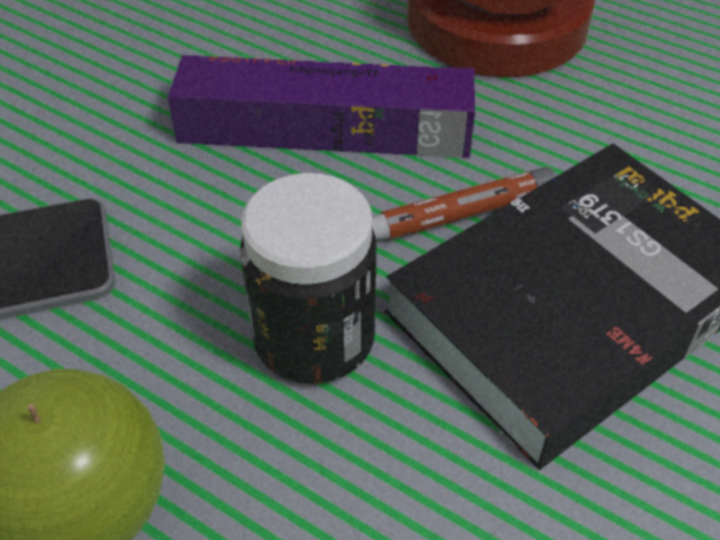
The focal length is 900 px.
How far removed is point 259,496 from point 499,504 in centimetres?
11.1

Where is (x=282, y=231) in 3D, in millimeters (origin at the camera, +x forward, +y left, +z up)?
(398, 34, 17)

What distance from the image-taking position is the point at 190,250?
517 mm

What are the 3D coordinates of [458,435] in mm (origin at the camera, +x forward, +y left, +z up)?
(439, -48, -80)

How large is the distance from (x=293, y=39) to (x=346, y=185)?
10.63 inches

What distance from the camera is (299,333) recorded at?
0.419m

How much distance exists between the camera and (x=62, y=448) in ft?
1.149

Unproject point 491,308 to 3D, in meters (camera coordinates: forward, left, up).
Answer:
(0.451, -0.066, -0.019)

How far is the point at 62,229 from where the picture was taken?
516mm

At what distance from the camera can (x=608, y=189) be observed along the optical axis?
0.506 metres

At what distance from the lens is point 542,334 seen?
0.440 metres

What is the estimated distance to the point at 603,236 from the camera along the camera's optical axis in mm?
483

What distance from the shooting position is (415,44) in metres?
0.646

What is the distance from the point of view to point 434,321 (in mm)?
446
